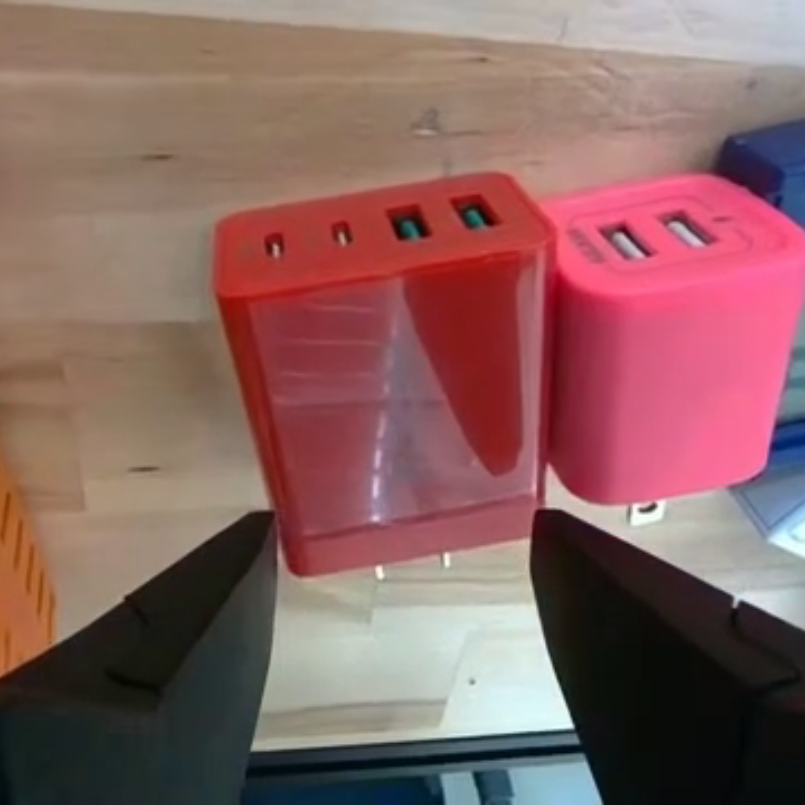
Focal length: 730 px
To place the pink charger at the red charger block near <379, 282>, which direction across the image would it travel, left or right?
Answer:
Left
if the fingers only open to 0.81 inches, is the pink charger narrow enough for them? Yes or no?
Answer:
No
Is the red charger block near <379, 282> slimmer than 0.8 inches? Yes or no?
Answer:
No
